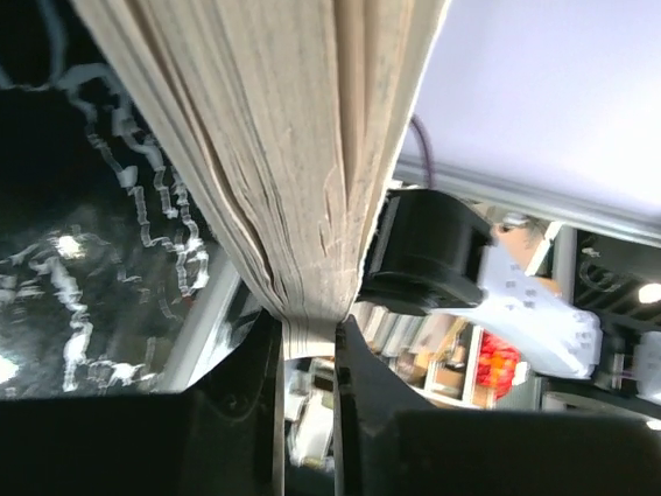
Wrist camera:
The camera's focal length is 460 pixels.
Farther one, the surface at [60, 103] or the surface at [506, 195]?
surface at [506, 195]
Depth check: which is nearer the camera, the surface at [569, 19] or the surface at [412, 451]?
surface at [412, 451]
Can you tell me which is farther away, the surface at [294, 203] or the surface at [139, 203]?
surface at [139, 203]
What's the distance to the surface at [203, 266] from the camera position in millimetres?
235
